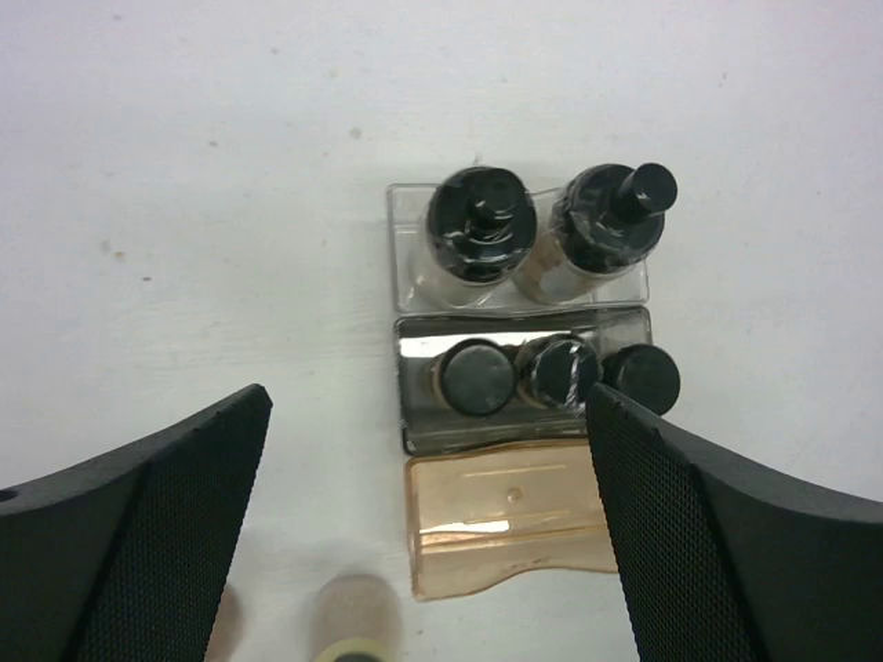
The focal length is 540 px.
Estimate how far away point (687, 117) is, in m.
0.426
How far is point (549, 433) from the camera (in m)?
0.340
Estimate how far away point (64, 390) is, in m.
0.341
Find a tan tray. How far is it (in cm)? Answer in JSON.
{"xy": [498, 513], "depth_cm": 37.4}
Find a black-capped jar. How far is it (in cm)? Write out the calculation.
Position in the image: (476, 235)
Opposite edges: (426, 217), (523, 258)
Size in pixels = √((523 - 426)² + (258 - 217)²) = 105 px
Actual size ≈ 5.4 cm
Depth = focal length · actual size / size in pixels = 540 · 5.4 / 105 = 27.8 cm
